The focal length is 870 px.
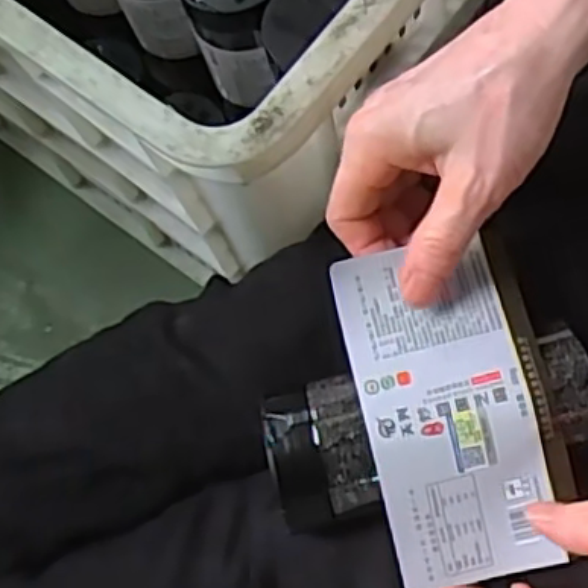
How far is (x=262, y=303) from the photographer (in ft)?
1.40

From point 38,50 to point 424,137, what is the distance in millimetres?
175

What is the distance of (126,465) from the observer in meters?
0.47

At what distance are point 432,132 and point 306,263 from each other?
0.09 m

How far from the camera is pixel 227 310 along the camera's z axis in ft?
1.44

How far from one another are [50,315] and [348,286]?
408 mm

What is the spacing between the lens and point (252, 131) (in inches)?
14.45

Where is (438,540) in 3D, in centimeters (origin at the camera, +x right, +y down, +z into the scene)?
(6.2, 10.5, 37.7)

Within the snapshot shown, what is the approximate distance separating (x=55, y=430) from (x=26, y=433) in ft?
0.06

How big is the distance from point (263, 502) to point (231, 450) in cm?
3.6

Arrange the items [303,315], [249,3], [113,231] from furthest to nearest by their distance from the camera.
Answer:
[113,231] > [249,3] > [303,315]

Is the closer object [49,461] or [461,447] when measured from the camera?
[461,447]

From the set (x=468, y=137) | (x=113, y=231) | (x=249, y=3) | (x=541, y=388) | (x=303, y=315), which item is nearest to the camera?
(x=468, y=137)

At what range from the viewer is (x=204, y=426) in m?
0.45

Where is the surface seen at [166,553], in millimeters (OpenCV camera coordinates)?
(-67, 137, 482)

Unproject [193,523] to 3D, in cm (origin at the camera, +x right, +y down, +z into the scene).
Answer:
(-5.2, 12.1, 47.9)

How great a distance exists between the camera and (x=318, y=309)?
0.41 m

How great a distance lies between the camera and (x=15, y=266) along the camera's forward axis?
0.75 metres

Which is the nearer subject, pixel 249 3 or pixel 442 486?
pixel 442 486

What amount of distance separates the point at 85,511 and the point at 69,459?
3.1cm

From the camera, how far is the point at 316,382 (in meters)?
0.40

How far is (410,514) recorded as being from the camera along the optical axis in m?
0.38

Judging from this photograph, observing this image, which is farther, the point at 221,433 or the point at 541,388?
the point at 221,433
